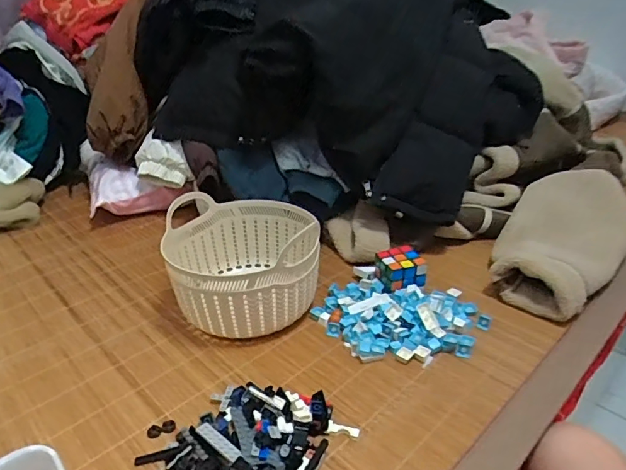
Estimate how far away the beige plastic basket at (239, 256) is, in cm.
70.4
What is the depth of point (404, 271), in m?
0.700
